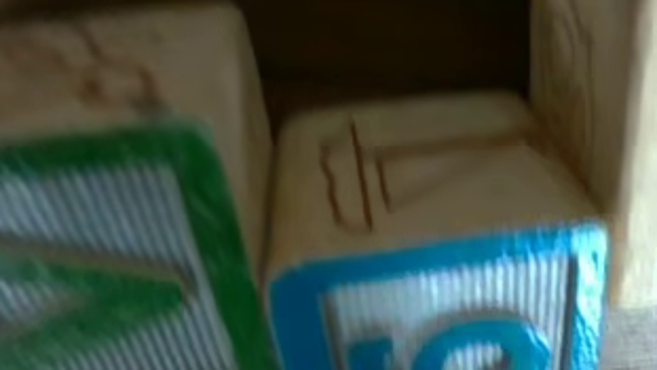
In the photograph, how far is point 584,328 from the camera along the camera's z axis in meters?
0.06

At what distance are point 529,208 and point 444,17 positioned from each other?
29mm

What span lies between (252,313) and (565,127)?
0.114 ft

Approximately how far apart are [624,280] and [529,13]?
34 mm

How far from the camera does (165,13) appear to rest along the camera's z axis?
0.249 ft

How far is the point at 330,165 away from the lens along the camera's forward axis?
6.8cm

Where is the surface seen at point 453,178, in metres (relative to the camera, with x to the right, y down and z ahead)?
(0.012, -0.001, 0.063)

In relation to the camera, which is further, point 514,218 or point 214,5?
point 214,5

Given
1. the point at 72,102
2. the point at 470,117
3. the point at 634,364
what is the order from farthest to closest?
the point at 634,364 > the point at 470,117 > the point at 72,102

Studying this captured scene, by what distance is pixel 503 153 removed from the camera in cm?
6.7

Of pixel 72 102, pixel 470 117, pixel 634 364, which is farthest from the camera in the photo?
pixel 634 364

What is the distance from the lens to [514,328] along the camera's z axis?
0.06m

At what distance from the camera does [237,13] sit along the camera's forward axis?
76 mm

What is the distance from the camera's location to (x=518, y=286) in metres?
0.06

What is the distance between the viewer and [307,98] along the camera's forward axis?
8.2cm

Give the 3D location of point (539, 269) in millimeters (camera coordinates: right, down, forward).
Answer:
(18, 7, 56)

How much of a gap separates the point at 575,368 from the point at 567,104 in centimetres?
2.5

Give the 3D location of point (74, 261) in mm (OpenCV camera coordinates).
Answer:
(-18, 6, 54)

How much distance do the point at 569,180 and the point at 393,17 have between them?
0.03 m

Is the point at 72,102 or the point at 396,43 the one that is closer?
the point at 72,102

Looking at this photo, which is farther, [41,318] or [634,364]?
[634,364]

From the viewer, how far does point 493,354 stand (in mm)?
60

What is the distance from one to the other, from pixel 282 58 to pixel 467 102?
21 mm
